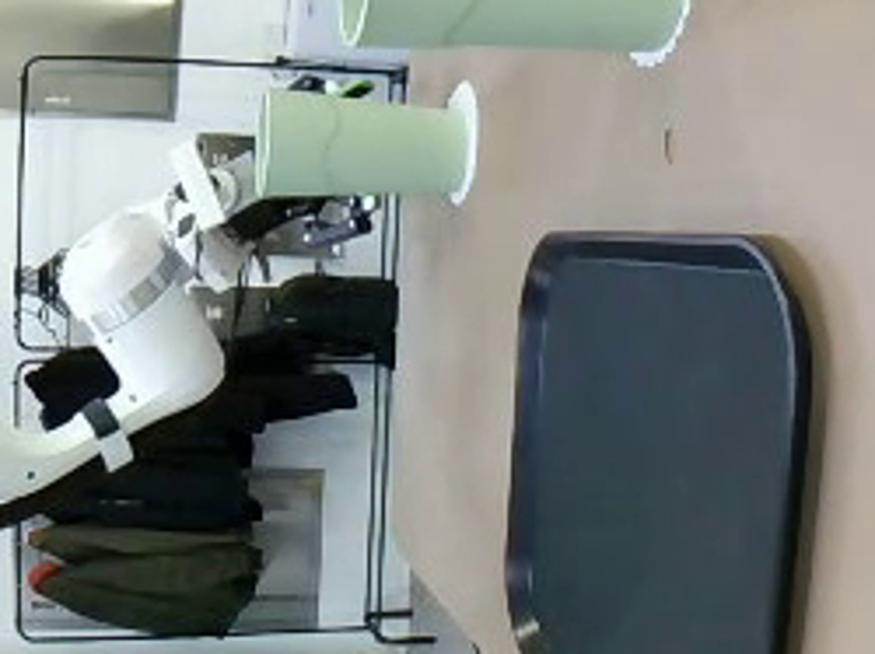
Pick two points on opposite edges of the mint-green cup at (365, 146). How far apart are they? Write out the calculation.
Actual size ≈ 7.2 cm
Endpoints: (365, 99), (365, 194)
Size in pixels = 194 − 99 = 95 px
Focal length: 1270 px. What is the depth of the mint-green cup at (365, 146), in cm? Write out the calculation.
Distance from the camera = focal length × actual size / size in pixels = 1270 × 7.2 / 95 = 96.3 cm
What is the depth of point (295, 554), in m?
4.598
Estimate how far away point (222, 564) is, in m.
4.223
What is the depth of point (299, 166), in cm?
91.0
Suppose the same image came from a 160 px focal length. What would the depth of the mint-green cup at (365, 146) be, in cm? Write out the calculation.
Distance from the camera = focal length × actual size / size in pixels = 160 × 7.2 / 95 = 12.1 cm
